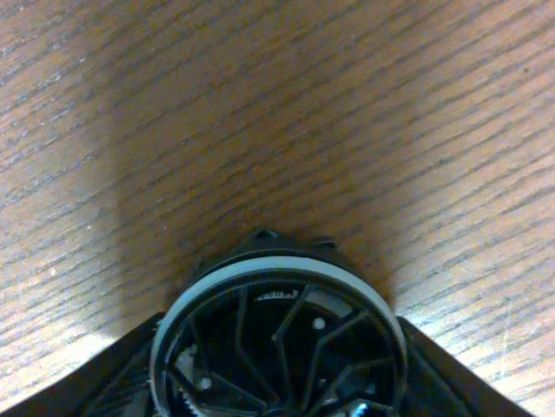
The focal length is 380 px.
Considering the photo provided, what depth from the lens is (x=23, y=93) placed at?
0.080 metres

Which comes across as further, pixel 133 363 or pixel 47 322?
pixel 47 322

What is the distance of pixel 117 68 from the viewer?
7.9 cm

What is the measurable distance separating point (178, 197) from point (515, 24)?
0.082 m

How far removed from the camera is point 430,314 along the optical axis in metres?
0.097

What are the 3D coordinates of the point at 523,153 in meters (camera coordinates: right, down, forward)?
(0.057, -0.013, 0.085)

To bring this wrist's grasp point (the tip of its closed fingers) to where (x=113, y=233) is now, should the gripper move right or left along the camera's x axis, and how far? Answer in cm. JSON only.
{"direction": "left", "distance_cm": 3.9}

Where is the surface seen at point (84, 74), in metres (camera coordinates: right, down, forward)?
(-0.041, -0.028, 0.079)

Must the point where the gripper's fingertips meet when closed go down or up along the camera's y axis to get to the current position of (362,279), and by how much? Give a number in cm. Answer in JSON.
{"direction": "up", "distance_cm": 2.0}

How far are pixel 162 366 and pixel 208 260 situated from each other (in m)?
0.026

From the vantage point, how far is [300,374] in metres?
0.071

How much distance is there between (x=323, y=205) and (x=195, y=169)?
30 millimetres

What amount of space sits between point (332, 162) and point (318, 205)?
10mm

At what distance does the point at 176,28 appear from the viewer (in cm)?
7.7

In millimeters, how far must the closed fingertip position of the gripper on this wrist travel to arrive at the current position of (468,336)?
51

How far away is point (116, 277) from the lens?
9.3 cm

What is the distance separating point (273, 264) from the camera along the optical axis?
2.94 inches

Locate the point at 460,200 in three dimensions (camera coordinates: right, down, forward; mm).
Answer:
(43, -2, 88)

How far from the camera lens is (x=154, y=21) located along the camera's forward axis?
0.251 feet

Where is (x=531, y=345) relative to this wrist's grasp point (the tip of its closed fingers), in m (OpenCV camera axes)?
(0.068, 0.002, 0.005)

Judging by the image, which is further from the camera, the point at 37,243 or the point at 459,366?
the point at 37,243

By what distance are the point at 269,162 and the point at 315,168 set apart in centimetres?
1.0

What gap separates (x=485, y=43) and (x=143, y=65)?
0.072 metres

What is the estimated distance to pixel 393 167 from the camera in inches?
3.38
